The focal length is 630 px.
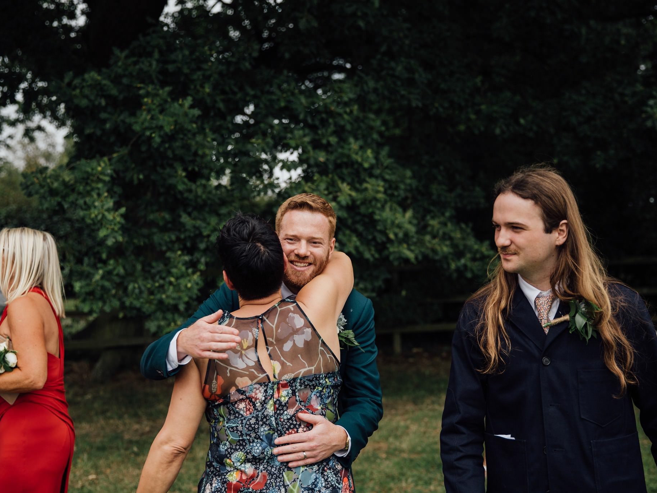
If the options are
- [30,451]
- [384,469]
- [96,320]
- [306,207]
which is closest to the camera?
[306,207]

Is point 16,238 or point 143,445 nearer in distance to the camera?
point 16,238

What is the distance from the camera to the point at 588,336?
2.43m

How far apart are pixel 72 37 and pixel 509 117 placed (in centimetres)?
612

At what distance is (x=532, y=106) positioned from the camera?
8.93 m

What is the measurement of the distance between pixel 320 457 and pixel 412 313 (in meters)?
9.99

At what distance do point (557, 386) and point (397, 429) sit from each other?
18.4 ft

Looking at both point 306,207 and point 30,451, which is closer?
point 306,207

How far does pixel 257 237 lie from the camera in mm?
2320

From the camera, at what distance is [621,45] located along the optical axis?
8.91 m

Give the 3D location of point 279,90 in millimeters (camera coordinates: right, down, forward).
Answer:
(-592, -1871, 7514)

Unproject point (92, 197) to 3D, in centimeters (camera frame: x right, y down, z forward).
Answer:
(-250, -52, 663)

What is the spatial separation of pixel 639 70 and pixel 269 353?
10643mm

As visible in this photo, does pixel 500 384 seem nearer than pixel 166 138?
Yes

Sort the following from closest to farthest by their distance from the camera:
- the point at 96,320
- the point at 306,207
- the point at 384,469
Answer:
the point at 306,207, the point at 384,469, the point at 96,320

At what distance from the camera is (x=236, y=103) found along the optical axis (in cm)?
742

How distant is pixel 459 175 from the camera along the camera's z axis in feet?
30.2

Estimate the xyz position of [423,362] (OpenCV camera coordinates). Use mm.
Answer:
(1889, 2304, 12518)

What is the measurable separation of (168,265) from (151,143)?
138 cm

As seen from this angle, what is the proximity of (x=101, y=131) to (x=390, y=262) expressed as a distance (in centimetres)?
403

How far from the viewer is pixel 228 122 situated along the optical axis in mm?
7224

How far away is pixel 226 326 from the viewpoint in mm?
2241

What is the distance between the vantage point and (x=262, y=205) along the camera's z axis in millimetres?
7993
